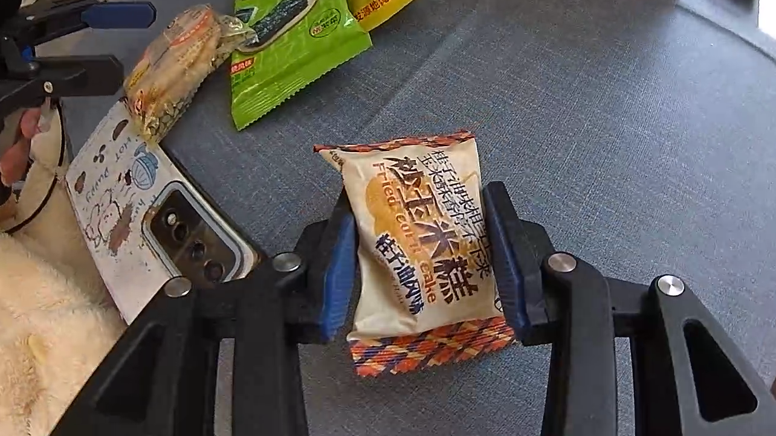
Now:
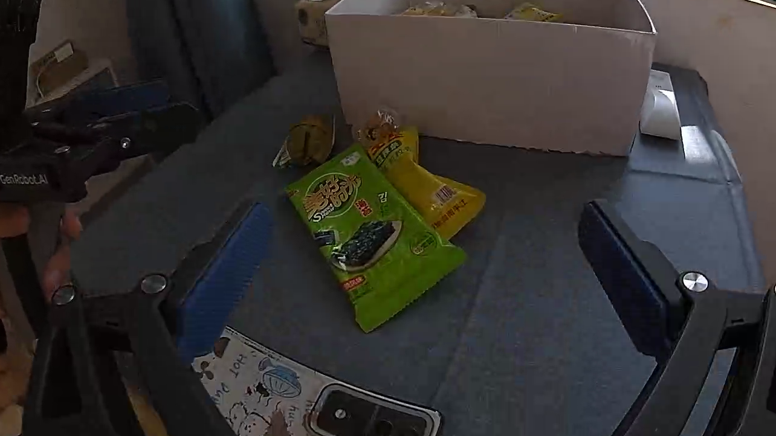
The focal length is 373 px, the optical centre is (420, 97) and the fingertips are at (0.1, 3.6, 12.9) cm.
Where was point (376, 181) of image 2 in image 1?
out of view
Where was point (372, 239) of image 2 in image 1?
[282, 16]
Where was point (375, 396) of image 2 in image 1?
[204, 206]
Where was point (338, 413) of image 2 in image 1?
[170, 217]
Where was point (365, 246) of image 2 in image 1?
[273, 24]
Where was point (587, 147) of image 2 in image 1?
out of view
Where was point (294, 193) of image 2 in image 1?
out of view
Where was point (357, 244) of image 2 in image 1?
[267, 23]
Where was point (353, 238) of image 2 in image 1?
[267, 16]
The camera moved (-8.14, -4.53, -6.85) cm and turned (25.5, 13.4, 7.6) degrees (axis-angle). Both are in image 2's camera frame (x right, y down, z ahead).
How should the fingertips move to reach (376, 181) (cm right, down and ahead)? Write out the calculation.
Match in image 1: out of view, so can't triangulate
Estimated depth ~ 26.8 cm
Right of the camera ~ -3.3 cm
Down from the camera ~ 6.1 cm
Offset = (right, down, depth) - fingertips = (-3.3, 6.1, 26.8) - (0.1, 3.6, 12.9) = (-3.4, 2.5, 13.9) cm
Would the fingertips close on that exact spot? no
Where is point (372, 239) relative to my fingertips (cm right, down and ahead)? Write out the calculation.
Match in image 1: (282, 16)
Lens distortion: small
Without the rotation = (282, 16) rotated by (-25.5, -13.4, -7.6) degrees = (168, 214)
Parallax in x = 168 - 372 = -204 px
Pixels from centre = 168 - 420 = -252 px
Depth = (focal length * move right - pixels from centre * move ahead) / parallax = (373 * (-8.14) - (-252) * (-6.85)) / (-204) = (-3036.22 - 1726.2) / (-204) = -4762.42 / (-204) = 23.3 cm
Right of the camera ~ -3.2 cm
Down from the camera ~ 9.4 cm
Offset = (right, down, depth) - fingertips = (-3.2, 9.4, 23.3) - (0.1, 3.6, 12.9) = (-3.3, 5.8, 10.4) cm
Would the fingertips close on that exact spot? no
